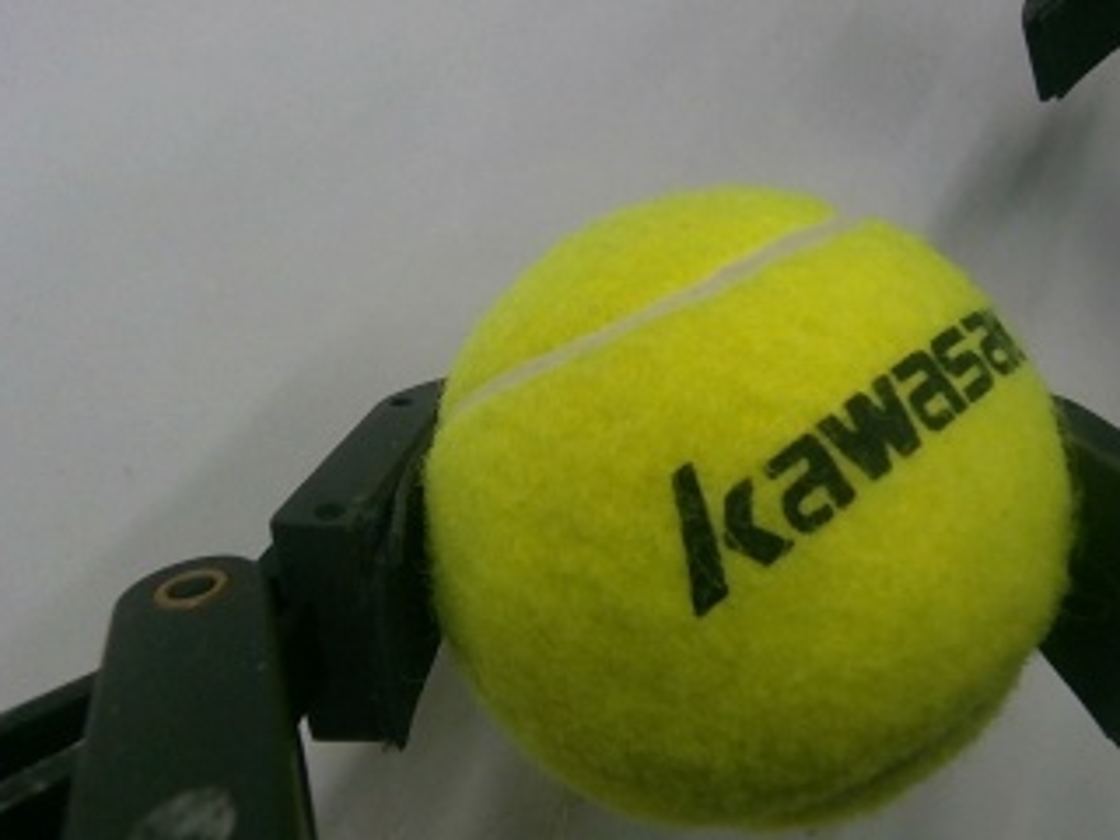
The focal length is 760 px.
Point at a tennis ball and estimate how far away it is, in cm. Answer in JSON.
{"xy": [750, 505], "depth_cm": 5.1}
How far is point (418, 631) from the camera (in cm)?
7.9
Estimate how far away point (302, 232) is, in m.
0.139
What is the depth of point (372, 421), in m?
0.090
